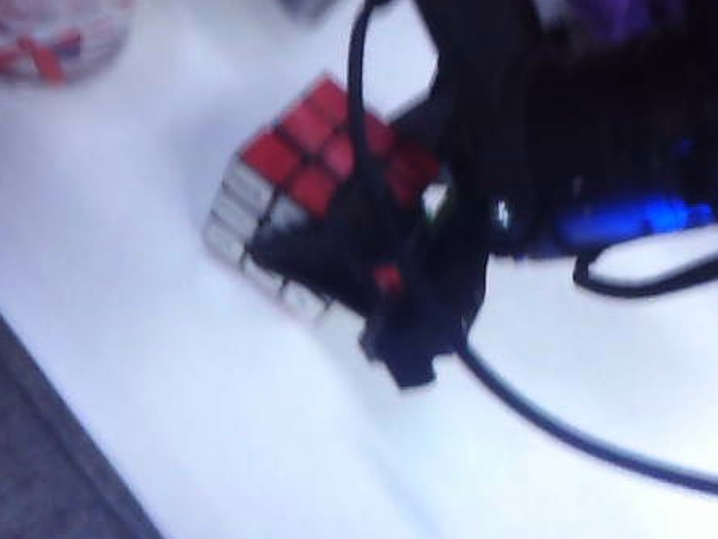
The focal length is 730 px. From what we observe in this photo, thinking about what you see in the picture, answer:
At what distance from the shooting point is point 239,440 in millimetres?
273

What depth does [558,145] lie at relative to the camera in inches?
7.48

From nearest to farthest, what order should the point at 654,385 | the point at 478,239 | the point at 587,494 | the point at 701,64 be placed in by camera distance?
the point at 701,64 → the point at 478,239 → the point at 587,494 → the point at 654,385

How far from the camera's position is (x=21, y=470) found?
0.23 metres

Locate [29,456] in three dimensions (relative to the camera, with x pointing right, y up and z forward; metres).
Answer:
(-0.103, -0.059, 0.233)

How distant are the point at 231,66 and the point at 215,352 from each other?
129 millimetres

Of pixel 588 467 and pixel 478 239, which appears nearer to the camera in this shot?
pixel 478 239

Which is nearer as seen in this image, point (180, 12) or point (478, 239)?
point (478, 239)

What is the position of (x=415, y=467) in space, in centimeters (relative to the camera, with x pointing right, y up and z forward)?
(2.3, -8.0, 29.0)

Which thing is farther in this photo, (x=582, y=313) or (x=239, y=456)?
(x=582, y=313)

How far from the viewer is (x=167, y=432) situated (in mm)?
266

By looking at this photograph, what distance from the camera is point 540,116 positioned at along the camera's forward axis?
19.1 cm

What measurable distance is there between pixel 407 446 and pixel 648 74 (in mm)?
173

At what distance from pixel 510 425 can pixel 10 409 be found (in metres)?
0.19

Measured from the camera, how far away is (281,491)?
0.27 metres

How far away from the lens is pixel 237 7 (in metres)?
0.34

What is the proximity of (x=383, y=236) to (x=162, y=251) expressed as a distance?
0.11 meters

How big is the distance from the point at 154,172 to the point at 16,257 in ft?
0.20

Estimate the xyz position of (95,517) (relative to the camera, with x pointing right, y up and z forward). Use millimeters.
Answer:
(-83, -78, 233)

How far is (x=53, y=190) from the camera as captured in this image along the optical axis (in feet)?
0.93

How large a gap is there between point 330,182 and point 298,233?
0.067 ft

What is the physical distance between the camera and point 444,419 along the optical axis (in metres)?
0.30

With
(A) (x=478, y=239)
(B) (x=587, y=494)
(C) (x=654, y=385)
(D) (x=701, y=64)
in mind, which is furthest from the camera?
(C) (x=654, y=385)
